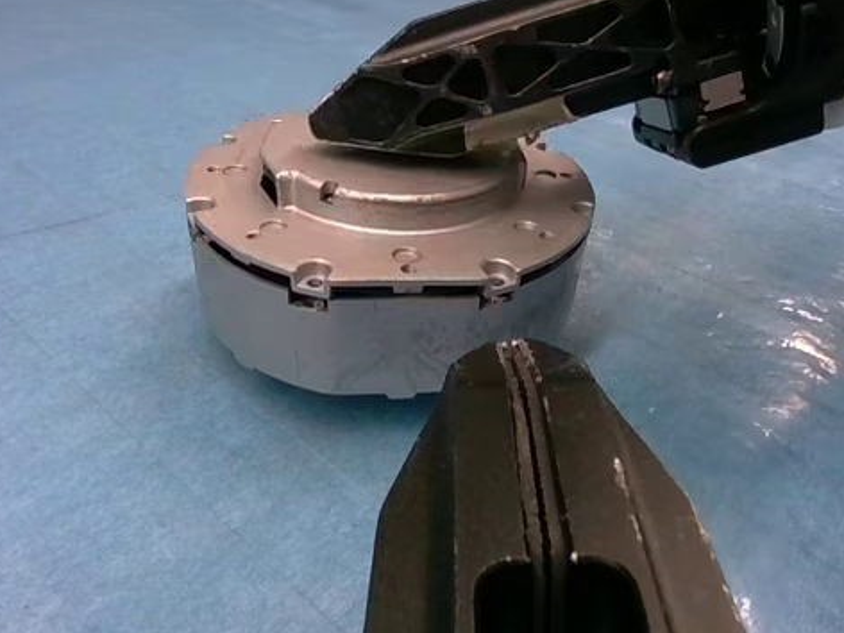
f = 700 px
Query: Looking at this image, is the motor housing narrow enough for a gripper whose fingers open to 60 millimetres?
Result: Yes.
Query: If the lid is your reference, is the motor housing up or down in this image?
Result: Down.
